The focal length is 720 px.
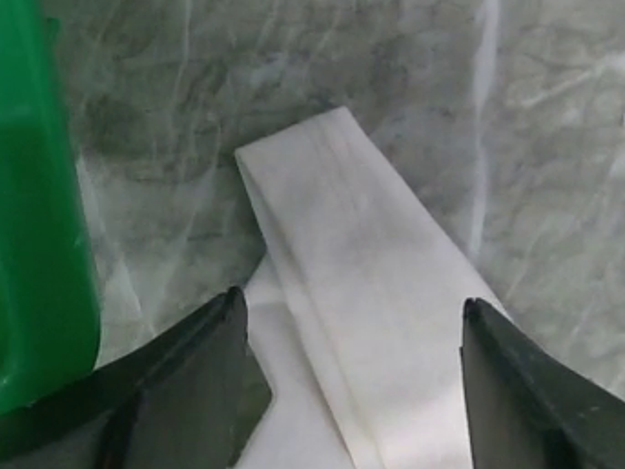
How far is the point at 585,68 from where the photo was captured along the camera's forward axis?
0.17m

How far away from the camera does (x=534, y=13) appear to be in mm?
161

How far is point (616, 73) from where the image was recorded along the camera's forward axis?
173 mm

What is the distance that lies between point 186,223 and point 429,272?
0.06 m

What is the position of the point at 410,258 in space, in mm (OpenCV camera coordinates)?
(26, 6, 183)

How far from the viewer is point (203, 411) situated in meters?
0.12

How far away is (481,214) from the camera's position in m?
0.18

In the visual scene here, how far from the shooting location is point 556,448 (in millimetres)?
71

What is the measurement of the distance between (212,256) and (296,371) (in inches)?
1.63

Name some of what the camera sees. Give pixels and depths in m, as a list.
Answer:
- cream-white t-shirt [347,223]: 0.174 m

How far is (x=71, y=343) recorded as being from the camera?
0.10m

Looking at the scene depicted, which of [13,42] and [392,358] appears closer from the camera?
[13,42]

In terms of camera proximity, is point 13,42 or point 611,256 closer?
point 13,42

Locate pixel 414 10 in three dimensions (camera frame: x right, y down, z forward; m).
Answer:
(0.023, -0.049, 0.155)

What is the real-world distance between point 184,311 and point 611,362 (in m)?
0.13

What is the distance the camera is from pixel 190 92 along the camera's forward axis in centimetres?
15.3

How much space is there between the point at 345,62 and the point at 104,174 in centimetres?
5.7
